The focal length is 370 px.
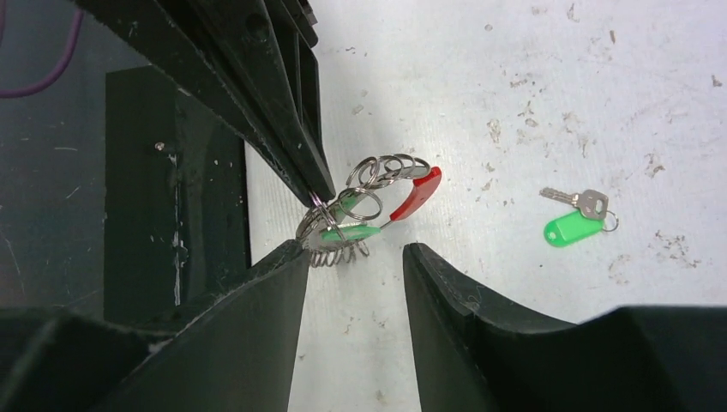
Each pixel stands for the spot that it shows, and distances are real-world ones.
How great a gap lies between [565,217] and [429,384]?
0.259 m

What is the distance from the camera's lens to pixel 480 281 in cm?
30.4

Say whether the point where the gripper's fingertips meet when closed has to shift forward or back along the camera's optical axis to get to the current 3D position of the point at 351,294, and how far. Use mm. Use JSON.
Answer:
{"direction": "forward", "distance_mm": 163}

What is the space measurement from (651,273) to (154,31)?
365mm

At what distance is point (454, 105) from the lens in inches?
13.14

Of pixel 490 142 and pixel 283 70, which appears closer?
pixel 283 70

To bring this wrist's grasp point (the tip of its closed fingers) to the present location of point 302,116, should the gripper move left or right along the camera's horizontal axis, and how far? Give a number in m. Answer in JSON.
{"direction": "left", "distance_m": 0.023}

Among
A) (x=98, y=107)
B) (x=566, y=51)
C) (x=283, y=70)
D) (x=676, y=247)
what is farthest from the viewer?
(x=98, y=107)

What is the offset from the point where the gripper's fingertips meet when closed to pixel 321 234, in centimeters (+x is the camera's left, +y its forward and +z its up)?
(1.6, 3.8, 0.3)

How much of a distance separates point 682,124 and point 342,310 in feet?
1.079

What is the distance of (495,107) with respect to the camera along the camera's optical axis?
0.330 meters

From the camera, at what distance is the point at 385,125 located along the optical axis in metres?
0.336

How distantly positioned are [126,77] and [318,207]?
0.314m

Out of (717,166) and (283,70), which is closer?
(283,70)

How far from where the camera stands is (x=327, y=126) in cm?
34.1

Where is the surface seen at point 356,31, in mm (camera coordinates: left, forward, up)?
(4, 356, 167)

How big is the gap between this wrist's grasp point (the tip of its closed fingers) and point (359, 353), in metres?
0.185

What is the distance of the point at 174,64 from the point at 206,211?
8.71 inches

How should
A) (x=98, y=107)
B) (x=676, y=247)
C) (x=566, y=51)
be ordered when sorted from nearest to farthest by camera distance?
(x=676, y=247) < (x=566, y=51) < (x=98, y=107)

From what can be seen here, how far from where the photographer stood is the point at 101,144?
1.174 feet

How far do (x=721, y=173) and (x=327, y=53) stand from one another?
35.3 centimetres

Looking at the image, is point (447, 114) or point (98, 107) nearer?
point (447, 114)

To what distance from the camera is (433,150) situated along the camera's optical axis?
32.8 centimetres

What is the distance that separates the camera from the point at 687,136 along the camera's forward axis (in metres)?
0.311

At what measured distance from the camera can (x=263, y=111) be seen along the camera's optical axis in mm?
151

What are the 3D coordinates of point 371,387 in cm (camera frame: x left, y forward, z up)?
(-0.9, 29.7, -14.6)

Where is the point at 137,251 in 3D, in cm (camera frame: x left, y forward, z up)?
(20.2, 33.5, -4.1)
